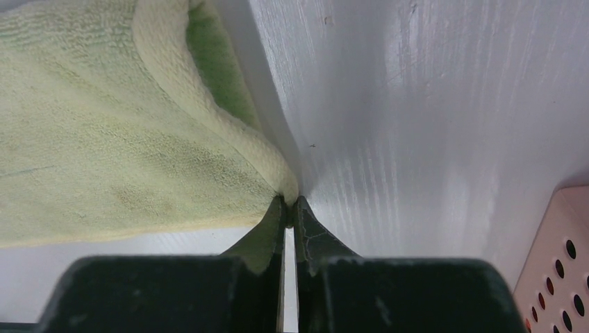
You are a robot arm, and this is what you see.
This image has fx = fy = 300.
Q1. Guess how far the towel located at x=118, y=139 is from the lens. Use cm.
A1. ~13.3cm

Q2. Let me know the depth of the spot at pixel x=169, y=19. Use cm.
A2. ~9.9cm

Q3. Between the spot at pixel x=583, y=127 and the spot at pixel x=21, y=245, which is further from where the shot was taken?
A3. the spot at pixel x=21, y=245

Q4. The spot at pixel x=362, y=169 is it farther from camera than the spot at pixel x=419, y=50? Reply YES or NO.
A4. YES

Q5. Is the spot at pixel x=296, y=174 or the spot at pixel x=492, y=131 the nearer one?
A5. the spot at pixel x=492, y=131

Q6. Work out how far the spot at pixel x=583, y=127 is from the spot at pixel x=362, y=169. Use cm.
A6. ~8.1cm

